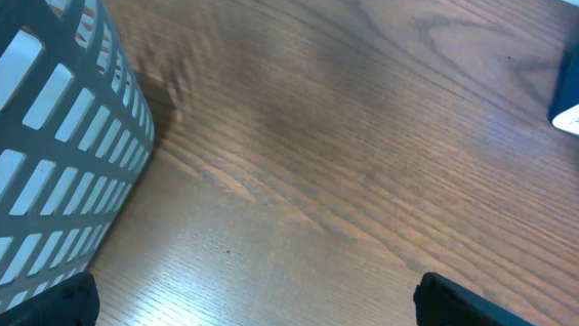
the grey basket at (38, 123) L-R distance from jaws:
80 millimeters left
TCP to the grey basket along tool axis:
49 millimeters
TCP vertical move in camera frame for the grey basket:
up
